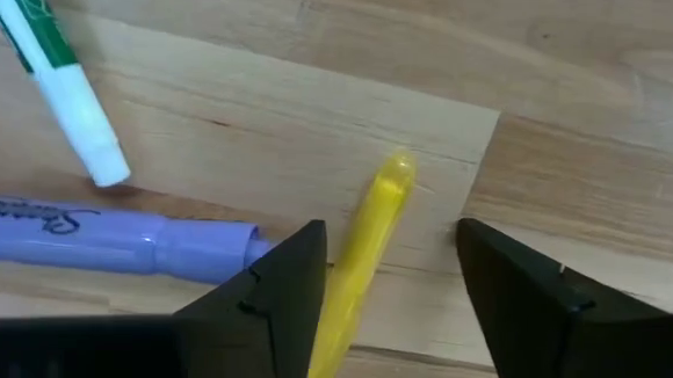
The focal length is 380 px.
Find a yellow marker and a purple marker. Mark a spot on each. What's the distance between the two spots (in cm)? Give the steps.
Yellow marker: at (351, 275), depth ≈ 10.5 cm
Purple marker: at (65, 234), depth ≈ 8.9 cm
Difference across the image ≈ 7.0 cm
Depth difference = 10.5 − 8.9 = 1.6 cm
Total distance = √(difference across the image² + depth difference²) = √(7.0² + 1.6²) = 7.2 cm
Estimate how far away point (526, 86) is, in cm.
8.8
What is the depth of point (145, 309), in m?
0.120
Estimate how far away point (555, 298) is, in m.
0.062
